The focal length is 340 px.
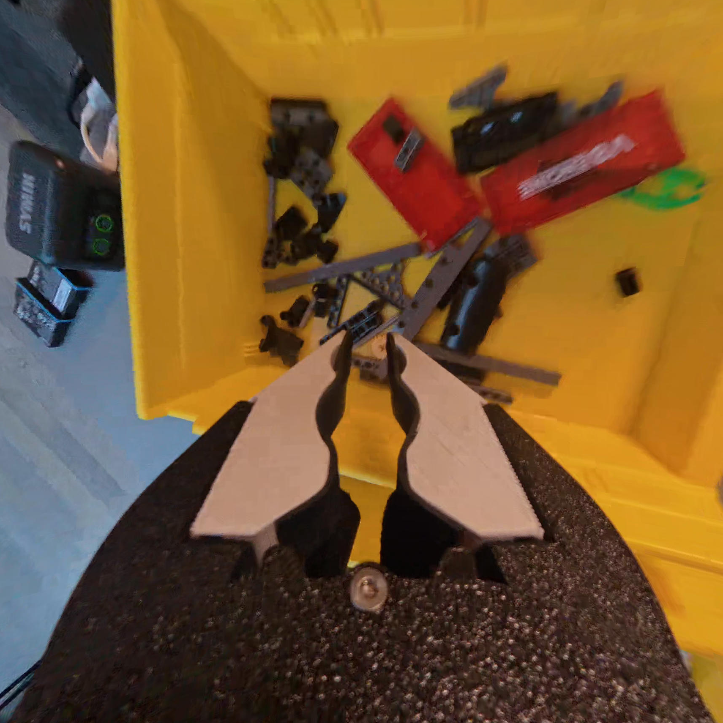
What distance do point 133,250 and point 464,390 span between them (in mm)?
171

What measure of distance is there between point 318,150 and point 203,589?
244 mm

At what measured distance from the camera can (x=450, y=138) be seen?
0.208m

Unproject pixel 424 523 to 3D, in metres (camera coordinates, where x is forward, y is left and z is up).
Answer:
(0.069, -0.013, -0.034)

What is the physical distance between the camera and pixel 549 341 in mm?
210

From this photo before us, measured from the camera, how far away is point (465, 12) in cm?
15.1

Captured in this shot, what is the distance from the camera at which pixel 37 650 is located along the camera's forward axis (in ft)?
5.892

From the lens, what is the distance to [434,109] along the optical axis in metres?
0.209

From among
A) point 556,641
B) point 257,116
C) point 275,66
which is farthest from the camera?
point 257,116

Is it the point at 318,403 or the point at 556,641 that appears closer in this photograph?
the point at 556,641

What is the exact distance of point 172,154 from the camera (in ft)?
0.599

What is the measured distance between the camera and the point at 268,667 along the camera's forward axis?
1.69 inches

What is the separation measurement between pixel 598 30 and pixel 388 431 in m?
0.203

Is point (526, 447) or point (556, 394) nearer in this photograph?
point (526, 447)

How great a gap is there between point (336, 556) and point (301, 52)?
0.271 metres

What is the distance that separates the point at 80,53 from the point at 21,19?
1.410 m

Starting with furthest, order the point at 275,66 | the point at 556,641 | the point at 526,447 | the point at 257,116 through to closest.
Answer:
the point at 257,116, the point at 275,66, the point at 526,447, the point at 556,641

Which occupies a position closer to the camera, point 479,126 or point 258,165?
point 479,126

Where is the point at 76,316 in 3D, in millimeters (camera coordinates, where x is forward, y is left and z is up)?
(334, 267, 40)

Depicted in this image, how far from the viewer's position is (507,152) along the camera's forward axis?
0.195 meters

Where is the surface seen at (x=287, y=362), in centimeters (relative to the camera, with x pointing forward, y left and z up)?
(26.4, 5.6, -0.2)

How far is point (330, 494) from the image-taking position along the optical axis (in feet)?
0.232

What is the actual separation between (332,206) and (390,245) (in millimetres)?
47
